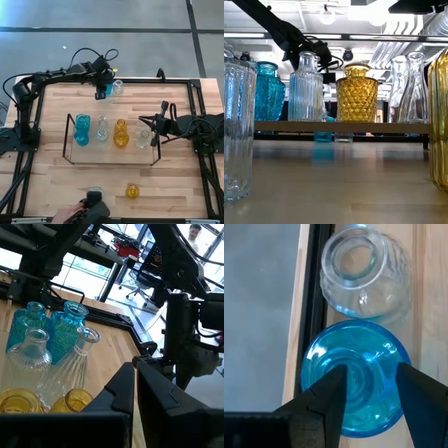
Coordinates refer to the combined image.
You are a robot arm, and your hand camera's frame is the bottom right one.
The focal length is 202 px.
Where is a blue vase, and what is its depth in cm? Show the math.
Location: (356, 373)
Endpoints: (320, 333), (398, 419)
Size in the image = √((398 - 320)² + (419 - 333)²) = 116 px
Physical size ≈ 6.2 cm
Distance = focal length · physical size / size in the image = 202 · 6.2 / 116 = 10.8 cm
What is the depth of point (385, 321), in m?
0.18
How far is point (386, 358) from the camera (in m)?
0.11
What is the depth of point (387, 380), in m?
0.11
